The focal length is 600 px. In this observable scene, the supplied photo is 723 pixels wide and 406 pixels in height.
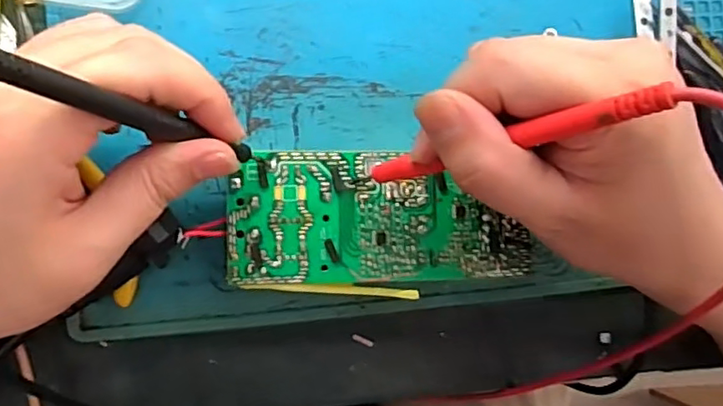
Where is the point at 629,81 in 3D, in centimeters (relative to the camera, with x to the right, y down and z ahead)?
(7.7, -3.5, 17.7)

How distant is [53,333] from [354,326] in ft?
0.432

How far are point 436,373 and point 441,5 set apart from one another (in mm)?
177

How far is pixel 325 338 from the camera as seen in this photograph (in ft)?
0.924

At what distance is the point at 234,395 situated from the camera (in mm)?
276

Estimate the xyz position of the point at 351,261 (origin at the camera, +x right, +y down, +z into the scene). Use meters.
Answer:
(-0.004, 0.025, 0.258)

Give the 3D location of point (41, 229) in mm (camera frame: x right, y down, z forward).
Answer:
(-94, 8, 173)

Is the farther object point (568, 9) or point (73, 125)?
point (568, 9)

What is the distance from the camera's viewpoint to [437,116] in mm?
187

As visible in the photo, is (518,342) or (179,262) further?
(518,342)

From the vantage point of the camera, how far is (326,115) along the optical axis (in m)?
0.281

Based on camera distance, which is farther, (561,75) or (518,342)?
(518,342)

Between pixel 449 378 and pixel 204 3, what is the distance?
0.209 metres

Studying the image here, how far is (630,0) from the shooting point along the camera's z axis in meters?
0.309

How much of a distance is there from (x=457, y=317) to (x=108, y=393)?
0.163m

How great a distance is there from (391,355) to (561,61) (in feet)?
0.526

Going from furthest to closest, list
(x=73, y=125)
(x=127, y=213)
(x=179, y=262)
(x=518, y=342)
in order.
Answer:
(x=518, y=342) > (x=179, y=262) > (x=127, y=213) > (x=73, y=125)

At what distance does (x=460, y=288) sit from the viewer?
0.959ft

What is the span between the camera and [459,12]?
29.4cm

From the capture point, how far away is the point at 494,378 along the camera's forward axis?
0.961 ft

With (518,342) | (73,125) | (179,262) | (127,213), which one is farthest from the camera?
(518,342)

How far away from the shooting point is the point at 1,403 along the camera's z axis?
0.253m

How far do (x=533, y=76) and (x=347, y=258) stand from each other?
11.4cm
